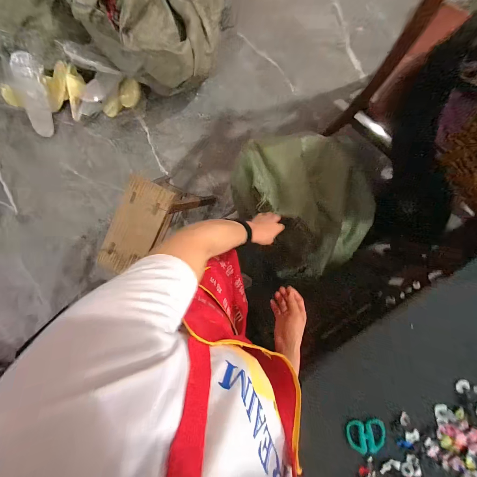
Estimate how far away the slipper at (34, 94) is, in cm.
108.0
